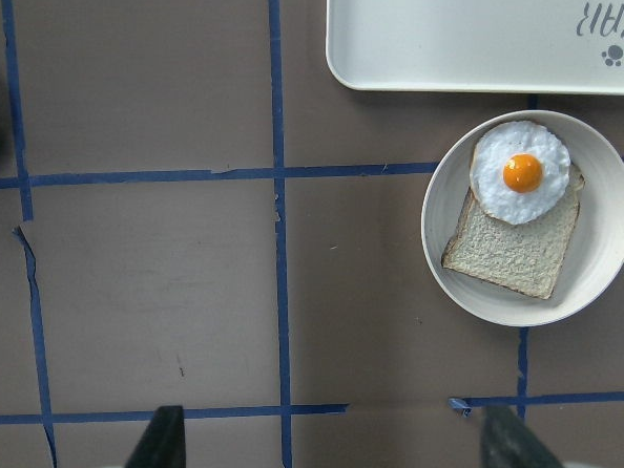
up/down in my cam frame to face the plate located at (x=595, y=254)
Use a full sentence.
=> In image space, the end effector points at the plate located at (x=595, y=254) after moving up.
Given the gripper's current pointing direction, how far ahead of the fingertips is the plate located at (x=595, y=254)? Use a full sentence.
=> The remaining forward travel before the fingers are even with the plate located at (x=595, y=254) is 31.4 cm.
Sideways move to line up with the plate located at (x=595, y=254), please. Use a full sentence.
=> Seen from the wrist camera, the plate located at (x=595, y=254) is offset from the fingertips by 27.8 cm right.
